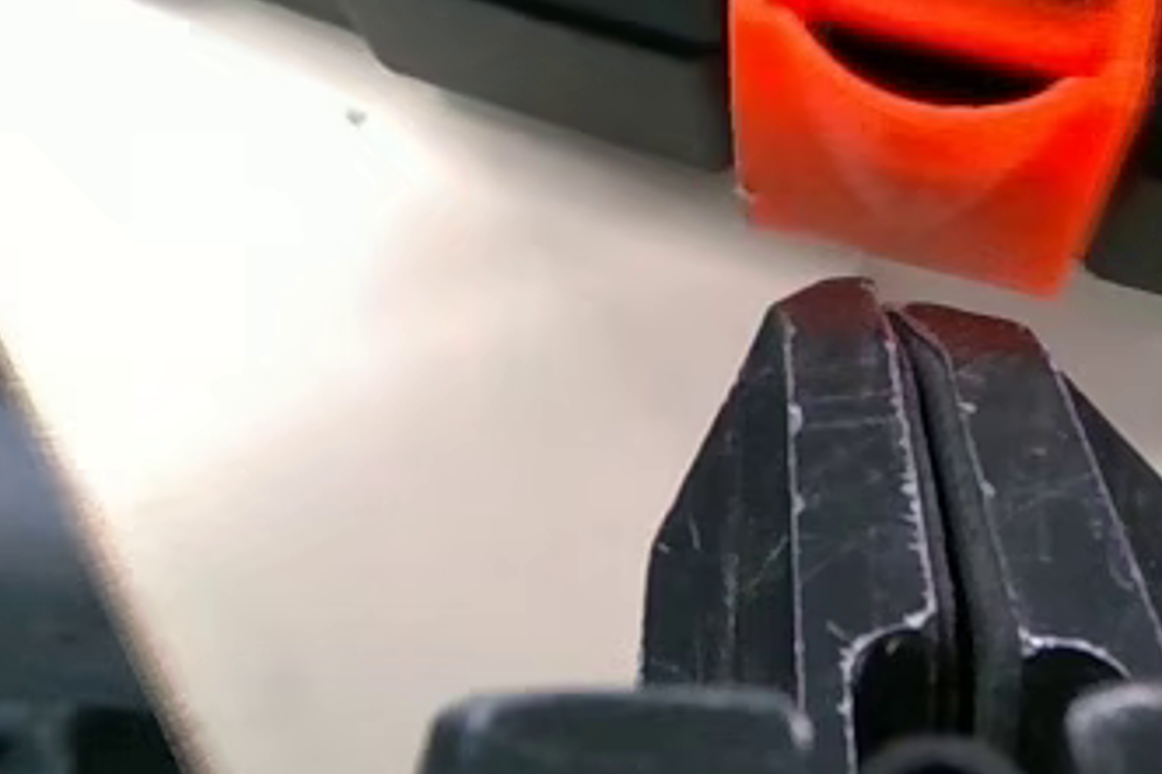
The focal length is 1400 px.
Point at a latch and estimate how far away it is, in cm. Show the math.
Position in the image: (946, 110)
Endpoints: (729, 49), (1135, 142)
Apparent size = sqrt((1135 - 729)**2 + (142 - 49)**2) = 417 px
Physical size ~ 2.5 cm
Distance from the camera = focal length * physical size / apparent size = 1400 * 2.5 / 417 = 8.4 cm
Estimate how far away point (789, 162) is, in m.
0.09
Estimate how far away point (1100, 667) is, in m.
0.06
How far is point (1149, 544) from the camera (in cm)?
6.8
